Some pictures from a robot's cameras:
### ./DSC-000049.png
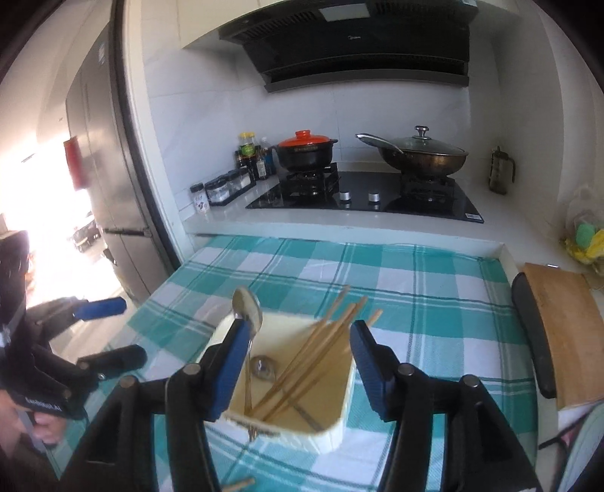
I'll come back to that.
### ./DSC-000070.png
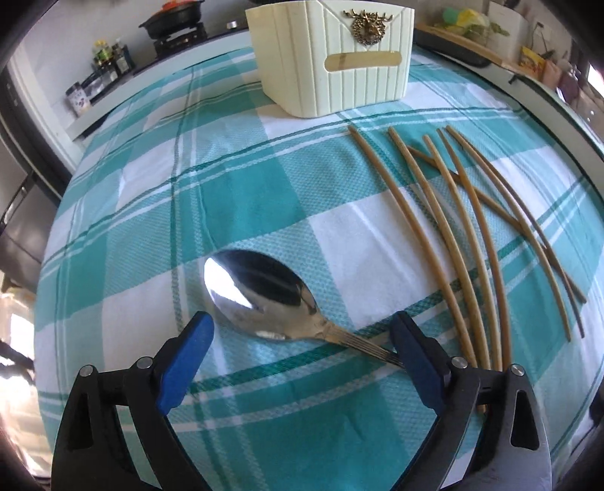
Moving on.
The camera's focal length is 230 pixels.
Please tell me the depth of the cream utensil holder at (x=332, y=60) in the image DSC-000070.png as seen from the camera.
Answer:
0.159 meters
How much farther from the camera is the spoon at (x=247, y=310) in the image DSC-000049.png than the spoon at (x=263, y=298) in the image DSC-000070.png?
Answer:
0.136 meters
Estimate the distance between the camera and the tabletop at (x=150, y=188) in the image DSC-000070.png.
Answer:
0.185 meters
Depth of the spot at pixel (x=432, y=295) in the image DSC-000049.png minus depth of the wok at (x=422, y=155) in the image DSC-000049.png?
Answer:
-0.131 meters
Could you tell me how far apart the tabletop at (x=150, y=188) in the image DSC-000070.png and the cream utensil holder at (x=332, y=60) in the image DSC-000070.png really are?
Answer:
0.208 meters
